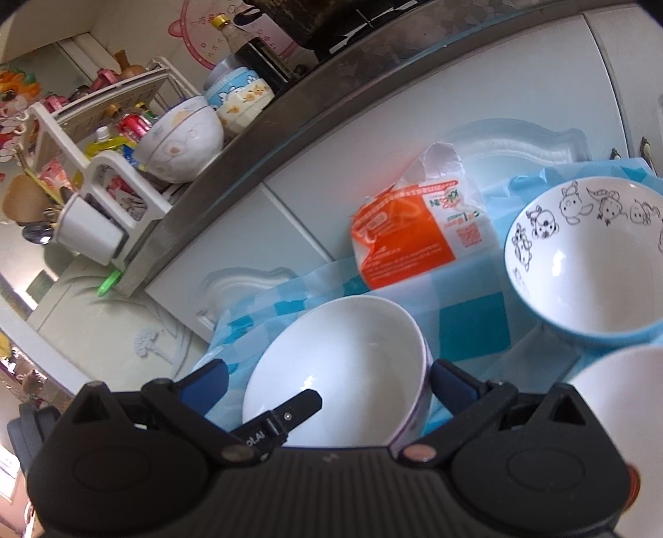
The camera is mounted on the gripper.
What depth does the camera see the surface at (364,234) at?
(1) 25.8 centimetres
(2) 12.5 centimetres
1
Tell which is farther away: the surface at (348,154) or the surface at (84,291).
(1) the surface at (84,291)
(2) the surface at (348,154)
1
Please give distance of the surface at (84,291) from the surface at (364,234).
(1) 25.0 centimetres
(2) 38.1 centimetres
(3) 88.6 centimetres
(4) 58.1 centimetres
4
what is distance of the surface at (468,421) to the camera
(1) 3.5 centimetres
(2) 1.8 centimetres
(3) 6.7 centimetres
3
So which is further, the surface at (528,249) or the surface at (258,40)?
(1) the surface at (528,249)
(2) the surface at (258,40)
2
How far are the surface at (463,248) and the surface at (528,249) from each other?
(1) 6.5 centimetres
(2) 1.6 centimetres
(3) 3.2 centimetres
1
